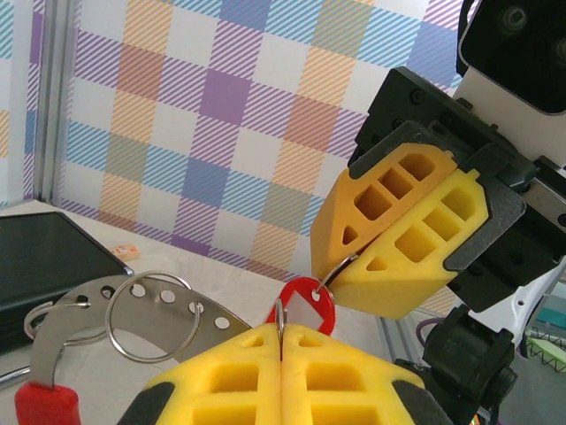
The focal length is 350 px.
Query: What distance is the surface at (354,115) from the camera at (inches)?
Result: about 25.8 in
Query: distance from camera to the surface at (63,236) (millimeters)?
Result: about 474 mm
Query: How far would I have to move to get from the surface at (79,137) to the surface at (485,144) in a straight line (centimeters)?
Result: about 79.6 cm
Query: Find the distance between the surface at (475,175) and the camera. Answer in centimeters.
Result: about 12.0 cm
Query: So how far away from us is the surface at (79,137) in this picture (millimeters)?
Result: about 732 mm
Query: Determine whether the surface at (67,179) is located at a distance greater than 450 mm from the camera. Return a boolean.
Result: true
